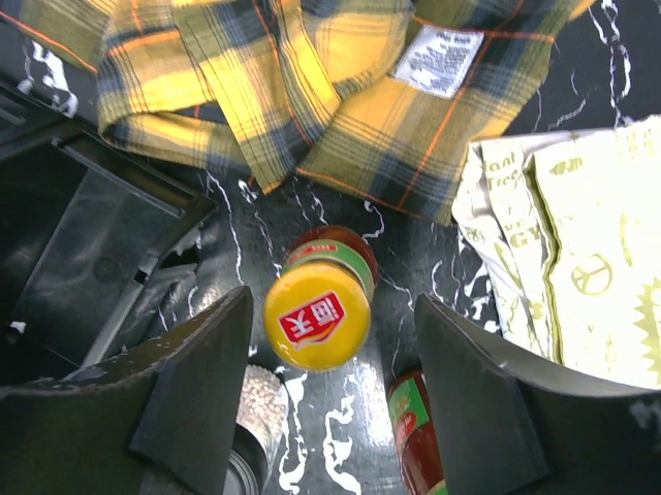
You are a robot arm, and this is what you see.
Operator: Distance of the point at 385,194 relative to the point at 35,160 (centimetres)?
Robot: 23.1 cm.
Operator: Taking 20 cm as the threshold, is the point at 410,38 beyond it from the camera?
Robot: Yes.
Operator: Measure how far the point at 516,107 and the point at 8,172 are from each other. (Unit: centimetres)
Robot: 31.4 cm.
